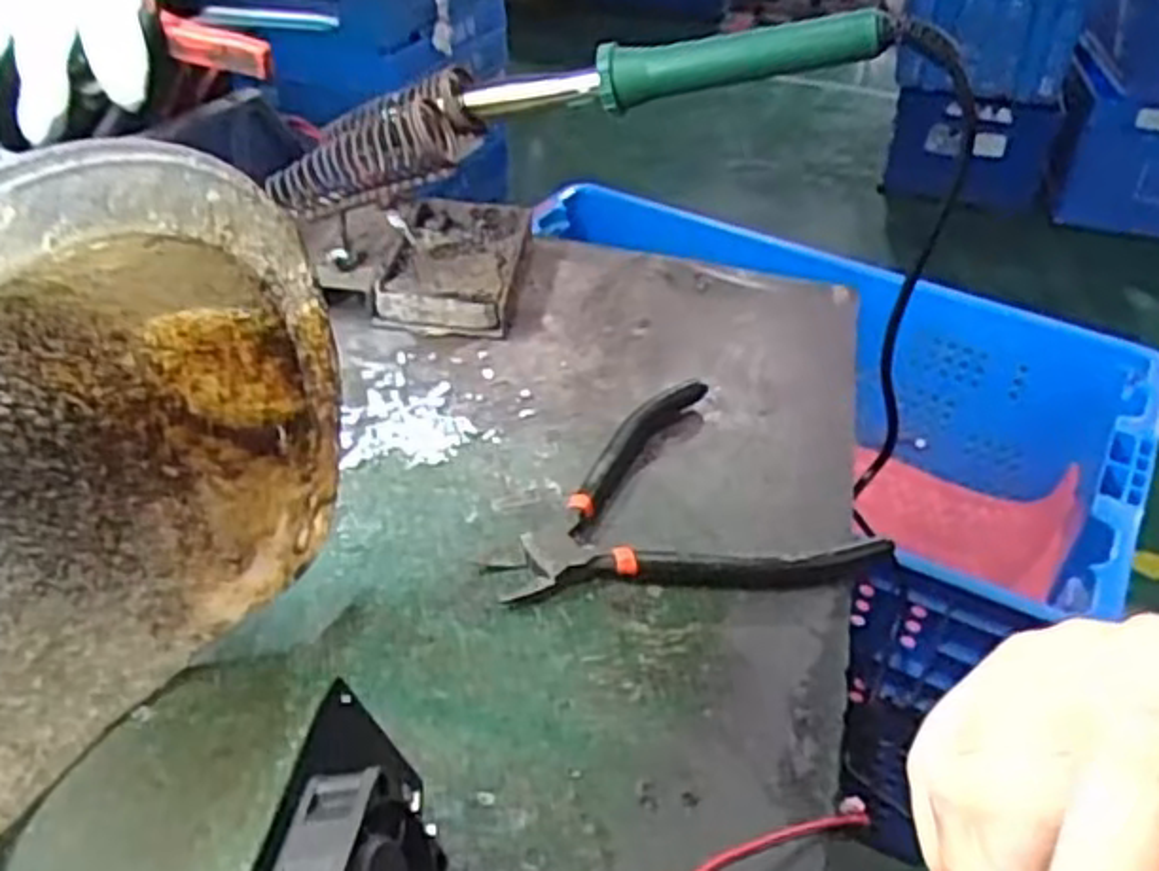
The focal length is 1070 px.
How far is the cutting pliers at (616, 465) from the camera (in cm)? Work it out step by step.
Opposite edges: (481, 568), (891, 542)
Physical span across the view ≈ 16.2 cm
Span in the image = sqrt((891 - 481)^2 + (568 - 542)^2) = 411 px
Depth = focal length * physical span / span in the image = 1070 * 16.2 / 411 = 42.2 cm
